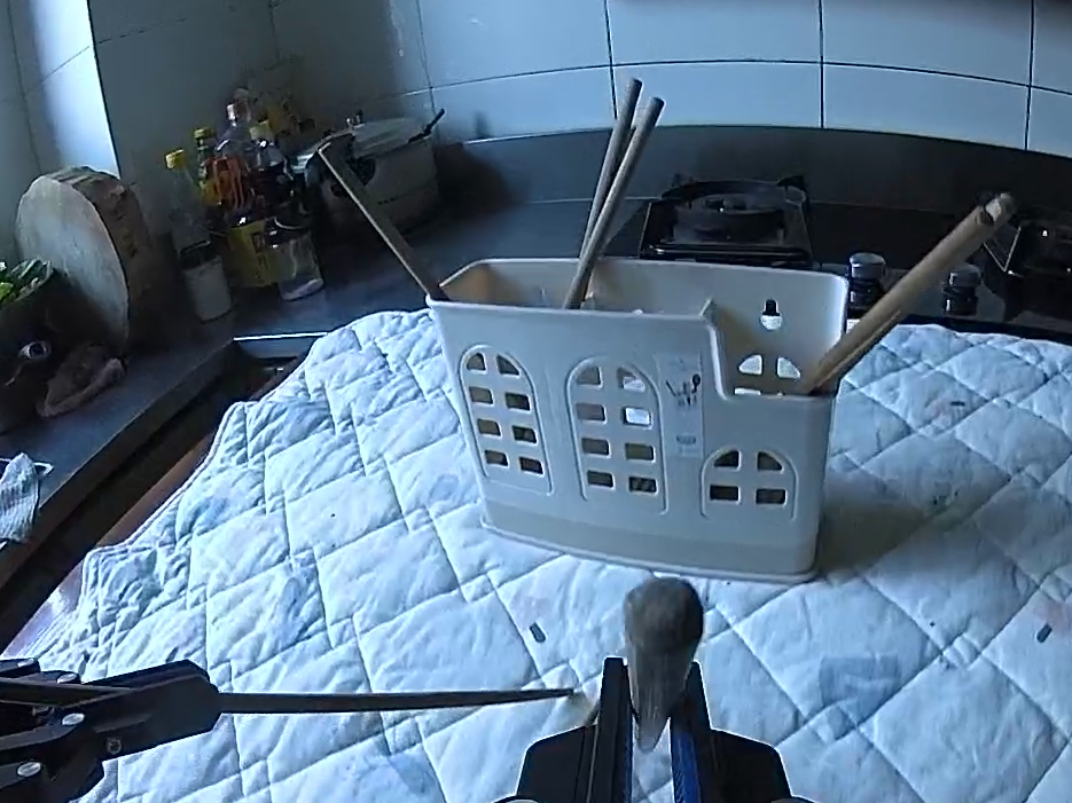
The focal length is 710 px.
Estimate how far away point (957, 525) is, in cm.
37.8
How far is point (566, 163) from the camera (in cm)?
105.6
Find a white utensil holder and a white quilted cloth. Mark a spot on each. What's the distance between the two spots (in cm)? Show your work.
White utensil holder: at (640, 426), depth ≈ 32.1 cm
White quilted cloth: at (1002, 664), depth ≈ 29.9 cm
Difference in the image plane ≈ 20.5 cm
Depth difference = 32.1 − 29.9 = 2.2 cm
Total distance = √(difference in the image plane² + depth difference²) = √(20.5² + 2.2²) = 20.6 cm
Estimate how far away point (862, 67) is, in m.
0.875
